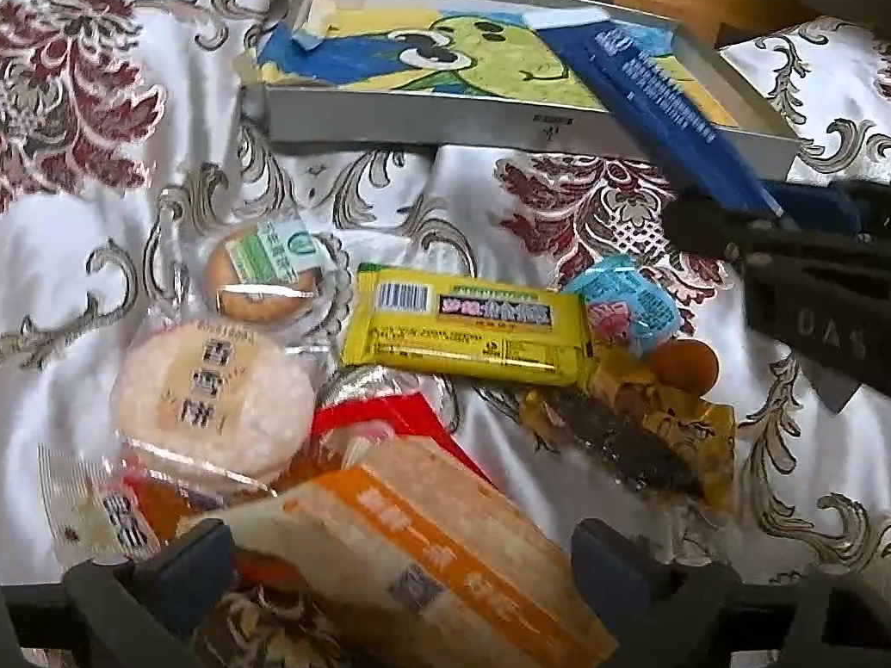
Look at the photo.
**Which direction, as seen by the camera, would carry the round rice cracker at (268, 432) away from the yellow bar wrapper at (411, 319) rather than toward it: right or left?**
left

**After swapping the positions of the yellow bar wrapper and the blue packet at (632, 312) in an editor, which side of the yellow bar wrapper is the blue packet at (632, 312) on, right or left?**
left

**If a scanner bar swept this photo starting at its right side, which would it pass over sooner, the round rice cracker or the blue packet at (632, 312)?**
the blue packet

